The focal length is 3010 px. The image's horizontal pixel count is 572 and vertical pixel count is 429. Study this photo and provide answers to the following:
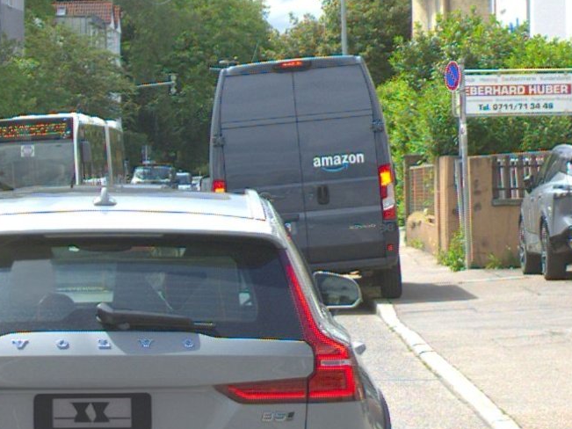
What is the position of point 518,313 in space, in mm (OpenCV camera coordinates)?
(2387, 1004, 30952)

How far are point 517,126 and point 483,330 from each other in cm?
2041

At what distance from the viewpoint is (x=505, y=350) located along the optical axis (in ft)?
83.8

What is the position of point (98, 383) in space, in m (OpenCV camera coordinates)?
(-0.55, 0.50, 8.87)

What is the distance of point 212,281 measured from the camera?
10.6 metres

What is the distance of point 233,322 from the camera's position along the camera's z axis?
10635 millimetres

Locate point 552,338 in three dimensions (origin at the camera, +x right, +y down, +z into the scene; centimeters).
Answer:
(238, 110, 2691)

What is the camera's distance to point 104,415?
8937 millimetres

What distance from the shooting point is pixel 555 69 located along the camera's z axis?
51088mm

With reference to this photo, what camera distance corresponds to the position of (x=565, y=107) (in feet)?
155

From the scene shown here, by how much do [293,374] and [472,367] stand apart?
14492 mm

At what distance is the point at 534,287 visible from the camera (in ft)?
114

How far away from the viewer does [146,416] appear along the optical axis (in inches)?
352

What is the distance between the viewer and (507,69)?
47164mm
